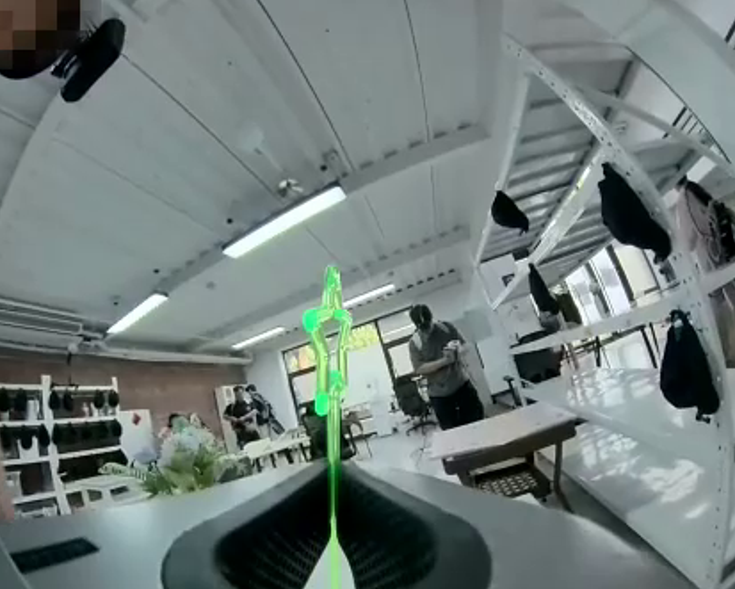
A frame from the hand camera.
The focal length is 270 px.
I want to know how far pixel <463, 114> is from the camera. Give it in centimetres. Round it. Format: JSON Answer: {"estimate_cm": 231}
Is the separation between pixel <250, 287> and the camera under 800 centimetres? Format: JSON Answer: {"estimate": true}
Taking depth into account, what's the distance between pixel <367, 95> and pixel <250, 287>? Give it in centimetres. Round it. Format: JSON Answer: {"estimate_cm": 309}
